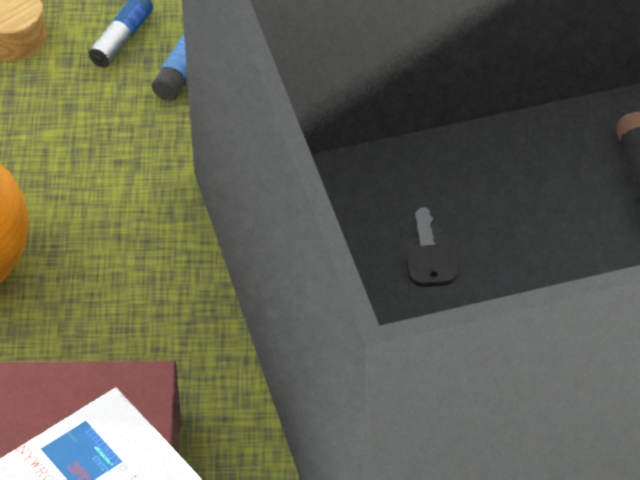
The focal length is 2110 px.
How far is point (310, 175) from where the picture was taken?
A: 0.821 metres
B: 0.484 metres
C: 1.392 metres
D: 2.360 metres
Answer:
A
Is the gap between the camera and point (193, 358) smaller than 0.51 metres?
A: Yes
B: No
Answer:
B
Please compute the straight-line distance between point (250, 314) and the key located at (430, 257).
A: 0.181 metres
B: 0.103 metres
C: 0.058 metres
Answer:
B
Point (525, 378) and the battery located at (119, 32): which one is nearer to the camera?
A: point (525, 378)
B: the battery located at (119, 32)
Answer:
A
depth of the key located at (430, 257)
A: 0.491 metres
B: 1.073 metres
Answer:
B
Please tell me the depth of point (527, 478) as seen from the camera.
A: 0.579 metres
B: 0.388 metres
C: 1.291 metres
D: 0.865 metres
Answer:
D
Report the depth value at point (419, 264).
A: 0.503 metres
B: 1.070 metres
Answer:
B
